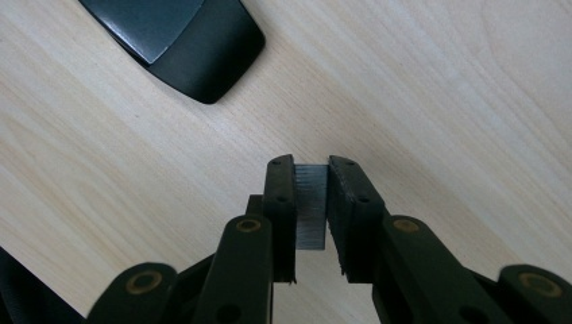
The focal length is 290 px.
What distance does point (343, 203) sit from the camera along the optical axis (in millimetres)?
82

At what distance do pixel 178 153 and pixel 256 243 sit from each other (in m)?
0.09

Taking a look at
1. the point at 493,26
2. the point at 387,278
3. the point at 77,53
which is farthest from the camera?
the point at 77,53

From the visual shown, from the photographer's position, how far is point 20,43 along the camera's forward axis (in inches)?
5.52

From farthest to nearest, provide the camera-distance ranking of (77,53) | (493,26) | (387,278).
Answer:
(77,53) > (493,26) > (387,278)

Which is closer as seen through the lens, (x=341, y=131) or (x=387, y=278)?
(x=387, y=278)

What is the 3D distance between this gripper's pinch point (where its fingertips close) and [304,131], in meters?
0.03

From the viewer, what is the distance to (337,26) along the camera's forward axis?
0.12 metres

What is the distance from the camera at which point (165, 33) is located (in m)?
0.11

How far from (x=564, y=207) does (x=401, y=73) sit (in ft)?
0.30

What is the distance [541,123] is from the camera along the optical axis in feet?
0.40

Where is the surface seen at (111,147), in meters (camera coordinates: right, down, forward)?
(-0.086, -0.008, 0.145)

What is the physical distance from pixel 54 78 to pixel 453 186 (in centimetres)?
19.5

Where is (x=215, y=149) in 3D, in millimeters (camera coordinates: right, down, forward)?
(-33, -7, 139)

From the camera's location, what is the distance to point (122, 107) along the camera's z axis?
0.14 metres

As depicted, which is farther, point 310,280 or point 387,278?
point 310,280

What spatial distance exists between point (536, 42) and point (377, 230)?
0.352 ft

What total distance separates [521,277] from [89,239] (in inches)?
7.18

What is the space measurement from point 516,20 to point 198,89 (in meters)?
0.13

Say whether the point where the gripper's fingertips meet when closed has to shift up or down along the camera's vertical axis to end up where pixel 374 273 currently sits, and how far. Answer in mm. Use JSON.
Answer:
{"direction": "down", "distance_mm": 21}

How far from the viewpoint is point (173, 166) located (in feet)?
0.47

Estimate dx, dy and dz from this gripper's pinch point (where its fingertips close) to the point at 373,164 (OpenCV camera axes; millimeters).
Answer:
(31, -8, 19)

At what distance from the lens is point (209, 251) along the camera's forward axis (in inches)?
5.89

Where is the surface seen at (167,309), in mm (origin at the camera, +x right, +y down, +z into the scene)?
(-21, 26, 51)

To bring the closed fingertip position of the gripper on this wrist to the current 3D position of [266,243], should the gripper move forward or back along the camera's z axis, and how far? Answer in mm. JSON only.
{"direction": "back", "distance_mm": 48}

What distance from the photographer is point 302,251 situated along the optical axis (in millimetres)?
144
